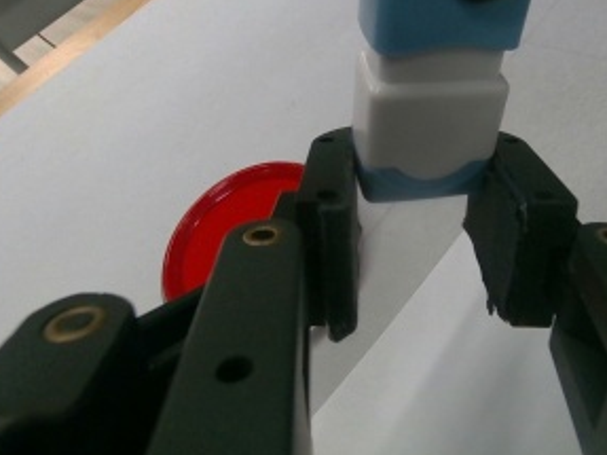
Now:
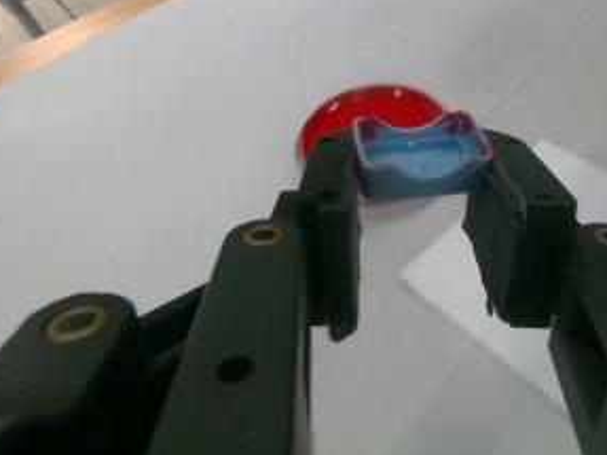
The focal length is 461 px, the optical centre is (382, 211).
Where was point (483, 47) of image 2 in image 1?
hidden
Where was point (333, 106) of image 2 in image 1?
[209, 203]
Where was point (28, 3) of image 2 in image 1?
[18, 51]
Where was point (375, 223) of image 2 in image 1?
hidden
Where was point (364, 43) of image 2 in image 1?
[268, 92]
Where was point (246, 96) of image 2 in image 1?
[131, 187]
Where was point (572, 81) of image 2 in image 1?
[518, 113]
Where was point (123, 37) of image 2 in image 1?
[18, 120]
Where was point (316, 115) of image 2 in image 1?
[186, 221]
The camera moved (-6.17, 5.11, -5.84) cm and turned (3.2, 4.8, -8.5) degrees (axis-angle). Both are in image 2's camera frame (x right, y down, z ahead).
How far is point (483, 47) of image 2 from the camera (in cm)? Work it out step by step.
In image 1: hidden, so can't triangulate
Depth by eye ≈ 28.9 cm
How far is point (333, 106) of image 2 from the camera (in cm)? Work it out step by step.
In image 1: (209, 203)
Lens distortion: small
With the camera's turn undone = (209, 203) rotated by (-3.2, -4.8, 8.5) degrees = (165, 200)
Shift in x = 165 - 333 = -168 px
Pixels from centre = 165 - 382 = -217 px
Depth = (focal length * move right - pixels from centre * move ahead) / shift = (461 * (-6.17) - (-217) * (-5.84)) / (-168) = (-2844.37 - 1267.28) / (-168) = -4111.65 / (-168) = 24.5 cm
